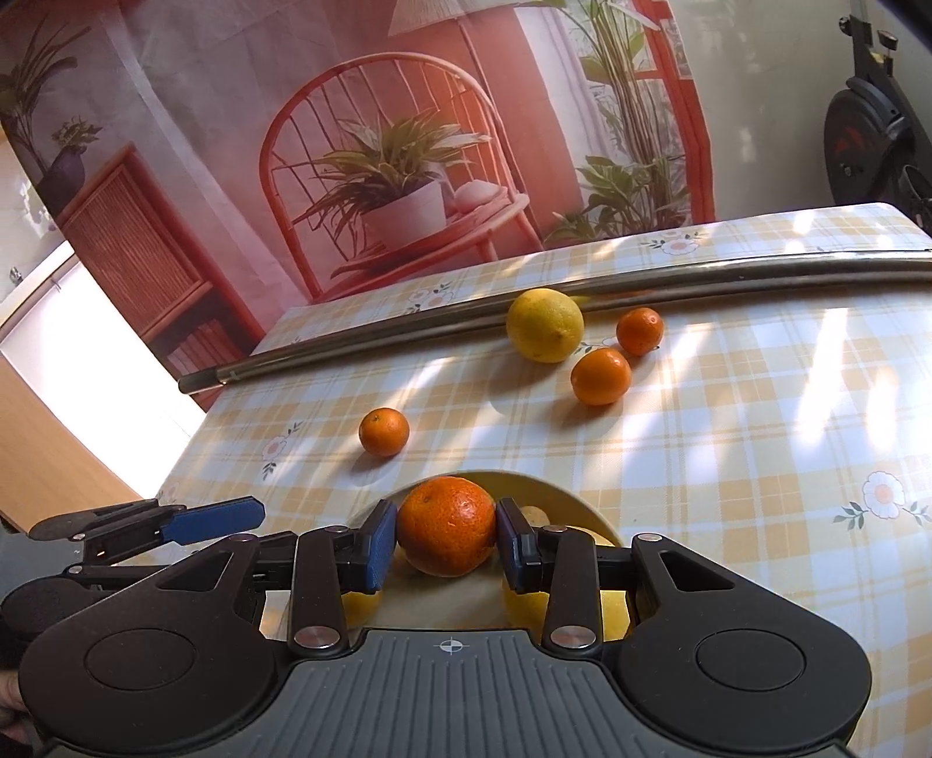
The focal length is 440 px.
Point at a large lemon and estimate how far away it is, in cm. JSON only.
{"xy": [545, 325], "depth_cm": 29.1}
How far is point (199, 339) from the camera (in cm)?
67.9
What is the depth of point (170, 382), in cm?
70.7
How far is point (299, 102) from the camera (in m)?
0.52
